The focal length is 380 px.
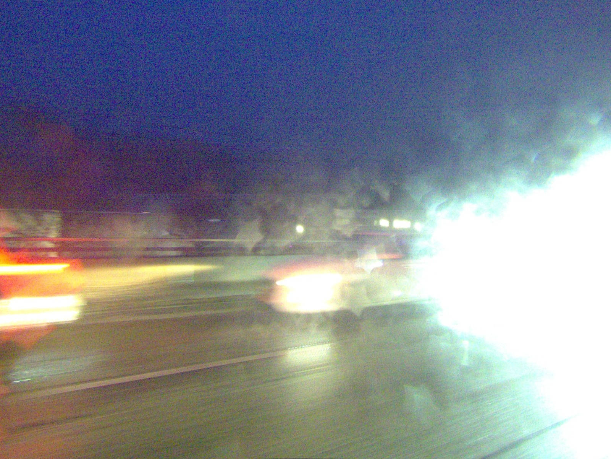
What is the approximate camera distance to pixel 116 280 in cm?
669

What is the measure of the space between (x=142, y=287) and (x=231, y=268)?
1753 millimetres

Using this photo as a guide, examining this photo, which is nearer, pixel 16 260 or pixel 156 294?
pixel 16 260

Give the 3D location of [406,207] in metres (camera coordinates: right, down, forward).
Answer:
(18.74, -3.89, 69.94)

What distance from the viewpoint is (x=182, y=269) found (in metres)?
7.29

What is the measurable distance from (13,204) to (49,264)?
47.5 meters

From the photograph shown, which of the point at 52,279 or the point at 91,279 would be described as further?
the point at 91,279

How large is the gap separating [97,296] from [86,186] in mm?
30041

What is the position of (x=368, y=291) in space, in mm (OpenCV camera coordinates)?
(1056, 993, 6286)

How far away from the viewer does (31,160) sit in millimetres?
30642

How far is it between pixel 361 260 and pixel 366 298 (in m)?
0.62

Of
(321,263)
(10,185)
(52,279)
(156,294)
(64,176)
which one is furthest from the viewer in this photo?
(10,185)

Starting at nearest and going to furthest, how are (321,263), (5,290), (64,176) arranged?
(5,290), (321,263), (64,176)

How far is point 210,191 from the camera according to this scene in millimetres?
35279

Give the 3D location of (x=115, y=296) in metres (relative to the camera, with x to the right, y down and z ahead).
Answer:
(-3.33, 1.13, 6.57)

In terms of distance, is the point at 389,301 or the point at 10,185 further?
the point at 10,185

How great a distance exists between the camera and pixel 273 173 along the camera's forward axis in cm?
3841

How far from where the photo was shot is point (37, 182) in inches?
1223

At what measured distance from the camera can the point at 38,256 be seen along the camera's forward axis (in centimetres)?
404

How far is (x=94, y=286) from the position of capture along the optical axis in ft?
21.4

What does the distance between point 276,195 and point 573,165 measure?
2374 centimetres

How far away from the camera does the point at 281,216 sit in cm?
3847

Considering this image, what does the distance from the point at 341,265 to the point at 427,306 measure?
217 cm
